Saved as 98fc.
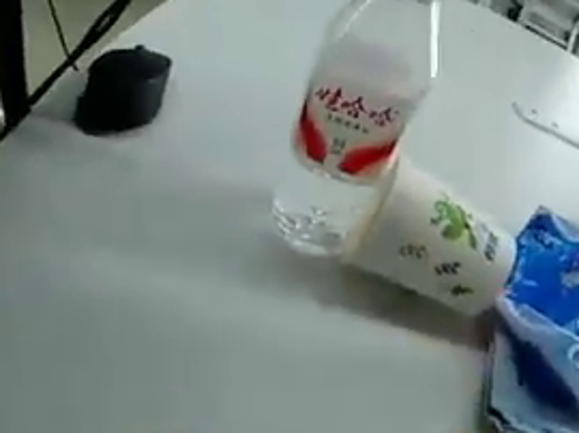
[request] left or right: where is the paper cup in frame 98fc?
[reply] right
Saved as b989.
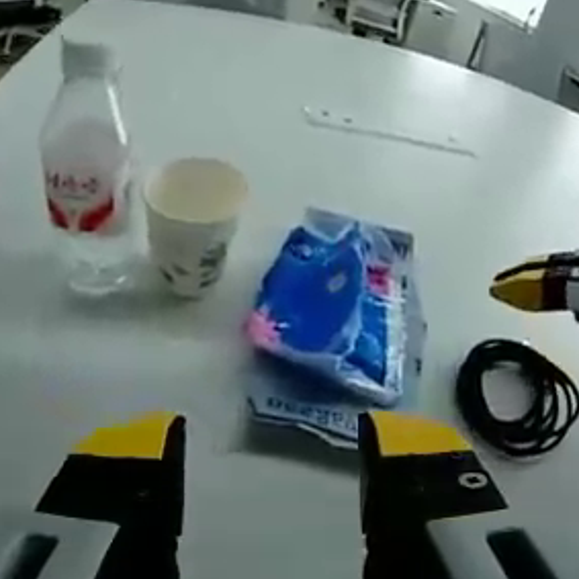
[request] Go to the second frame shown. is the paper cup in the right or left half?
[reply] left
